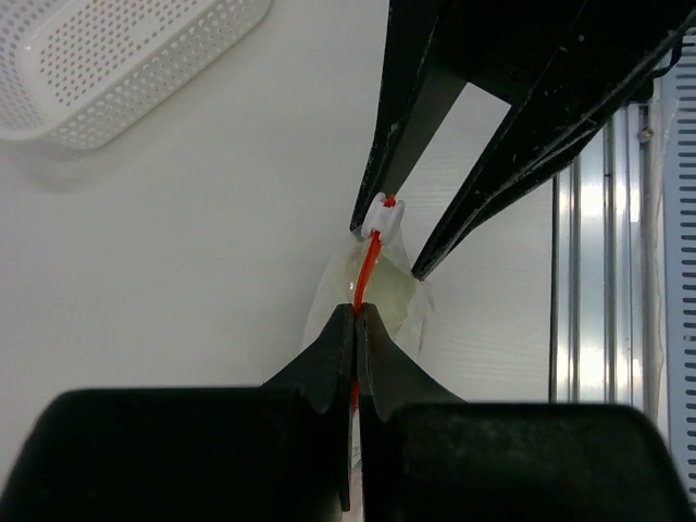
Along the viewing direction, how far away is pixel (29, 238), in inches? 19.0 inches or so.
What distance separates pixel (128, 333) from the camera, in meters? Roughly 0.444 meters.
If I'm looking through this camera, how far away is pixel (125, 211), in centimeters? Depth: 46.6 centimeters.
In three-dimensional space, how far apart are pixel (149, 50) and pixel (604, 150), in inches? ~17.0 inches
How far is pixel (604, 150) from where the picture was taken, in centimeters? 39.1 centimeters.
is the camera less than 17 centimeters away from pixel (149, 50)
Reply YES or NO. NO
